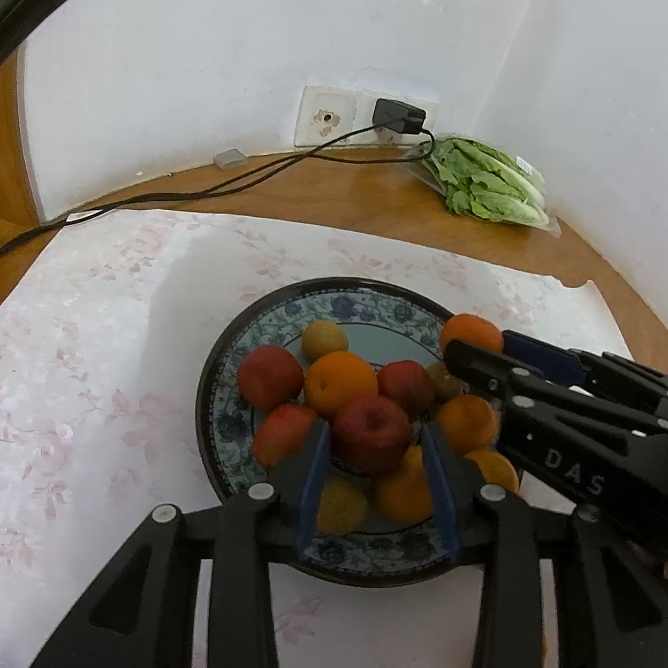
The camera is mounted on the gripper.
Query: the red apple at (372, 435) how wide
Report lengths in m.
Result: 0.028 metres
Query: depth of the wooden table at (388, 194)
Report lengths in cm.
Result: 35.9 centimetres
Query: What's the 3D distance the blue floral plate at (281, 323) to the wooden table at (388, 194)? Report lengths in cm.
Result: 25.0 centimetres
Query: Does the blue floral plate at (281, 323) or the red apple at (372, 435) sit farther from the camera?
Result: the blue floral plate
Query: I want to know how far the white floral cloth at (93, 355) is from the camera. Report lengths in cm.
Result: 14.3 centimetres
